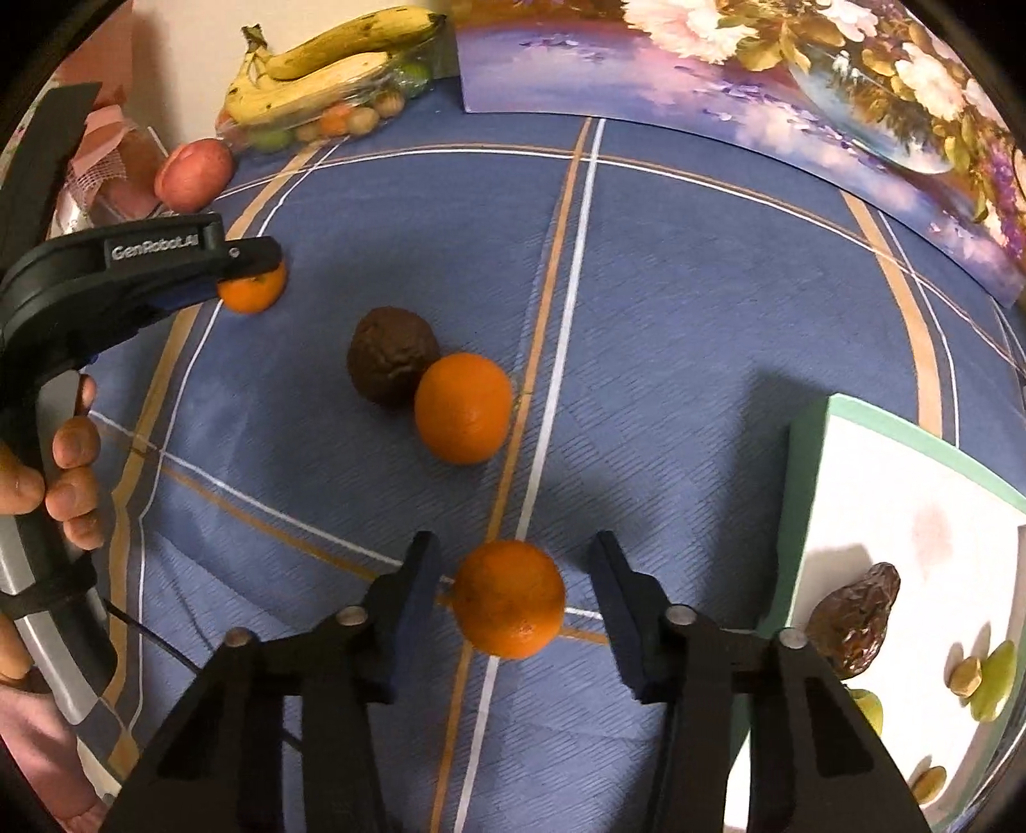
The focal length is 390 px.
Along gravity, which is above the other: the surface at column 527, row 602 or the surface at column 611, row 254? surface at column 527, row 602
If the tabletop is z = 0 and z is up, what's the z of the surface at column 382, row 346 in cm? 2.3
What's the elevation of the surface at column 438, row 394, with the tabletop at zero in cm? 2.8
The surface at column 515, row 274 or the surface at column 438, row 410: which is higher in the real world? surface at column 438, row 410
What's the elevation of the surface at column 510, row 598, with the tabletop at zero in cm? 3.0
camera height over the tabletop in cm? 13.3
